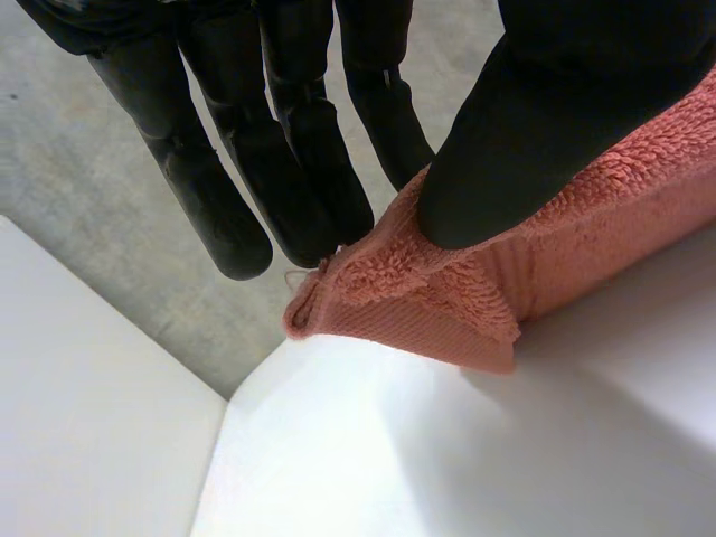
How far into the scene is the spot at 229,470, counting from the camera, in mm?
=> Depth: 435 millimeters.
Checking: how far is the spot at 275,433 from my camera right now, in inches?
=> Close to 16.1 inches.
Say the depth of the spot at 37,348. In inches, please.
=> The depth is 17.5 inches.
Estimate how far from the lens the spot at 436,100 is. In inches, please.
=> The camera is 24.4 inches from the spot at 436,100.
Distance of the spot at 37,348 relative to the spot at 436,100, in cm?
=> About 57.2 centimeters apart.
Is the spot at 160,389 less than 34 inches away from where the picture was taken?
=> yes
